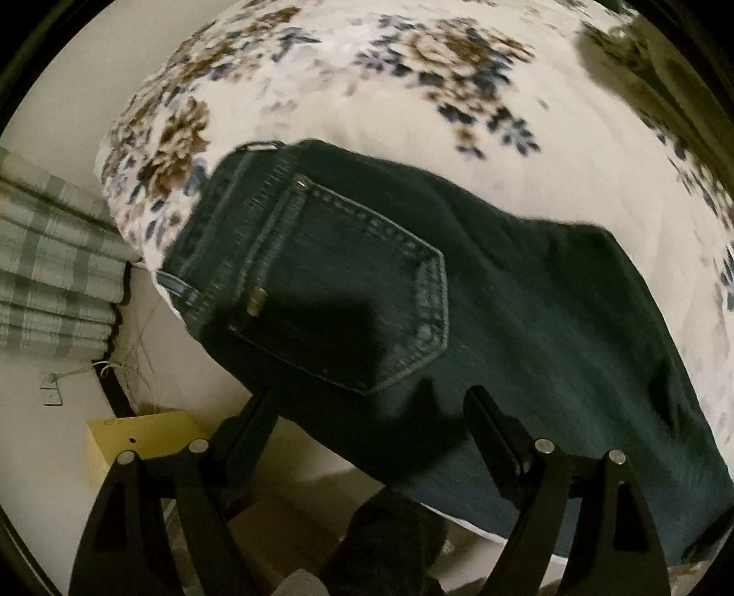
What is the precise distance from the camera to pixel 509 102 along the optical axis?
0.17 meters

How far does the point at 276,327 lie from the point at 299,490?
0.64m

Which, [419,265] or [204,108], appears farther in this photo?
[204,108]

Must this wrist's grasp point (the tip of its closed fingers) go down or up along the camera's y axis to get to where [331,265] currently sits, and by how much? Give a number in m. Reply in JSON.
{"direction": "up", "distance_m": 0.063}

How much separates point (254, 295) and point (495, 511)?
21.6 centimetres

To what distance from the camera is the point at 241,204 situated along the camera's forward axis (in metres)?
0.18

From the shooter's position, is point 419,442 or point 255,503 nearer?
point 419,442

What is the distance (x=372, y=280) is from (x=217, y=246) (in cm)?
12.0

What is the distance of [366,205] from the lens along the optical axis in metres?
0.17

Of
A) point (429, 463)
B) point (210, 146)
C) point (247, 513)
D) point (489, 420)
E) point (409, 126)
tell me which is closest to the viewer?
point (489, 420)

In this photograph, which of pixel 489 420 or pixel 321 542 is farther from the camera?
pixel 321 542

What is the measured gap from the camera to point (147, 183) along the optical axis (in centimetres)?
28.7

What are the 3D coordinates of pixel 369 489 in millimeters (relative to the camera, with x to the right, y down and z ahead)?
(1, 410, 555)

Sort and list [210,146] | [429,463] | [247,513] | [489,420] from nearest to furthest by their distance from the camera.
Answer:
[489,420]
[429,463]
[210,146]
[247,513]

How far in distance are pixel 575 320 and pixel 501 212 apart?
0.278 ft

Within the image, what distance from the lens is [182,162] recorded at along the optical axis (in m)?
0.27

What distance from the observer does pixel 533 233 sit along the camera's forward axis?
154 mm

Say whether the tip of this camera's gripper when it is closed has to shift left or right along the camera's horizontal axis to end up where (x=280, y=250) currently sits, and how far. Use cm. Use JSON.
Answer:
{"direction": "left", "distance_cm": 5.8}

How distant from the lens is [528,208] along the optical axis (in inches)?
6.50

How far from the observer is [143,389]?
0.86 m

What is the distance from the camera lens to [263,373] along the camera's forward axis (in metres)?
0.17

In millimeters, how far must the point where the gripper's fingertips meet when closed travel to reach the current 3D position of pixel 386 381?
35

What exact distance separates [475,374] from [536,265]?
0.08m

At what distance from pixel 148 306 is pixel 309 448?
2.844 feet

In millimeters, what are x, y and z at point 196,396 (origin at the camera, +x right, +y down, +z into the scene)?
(-563, 278, 762)

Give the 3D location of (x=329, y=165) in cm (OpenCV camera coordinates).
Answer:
(-2.8, -10.1, 17.4)

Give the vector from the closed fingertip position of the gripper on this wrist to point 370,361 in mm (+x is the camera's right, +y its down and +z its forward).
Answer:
(1, -5, 35)
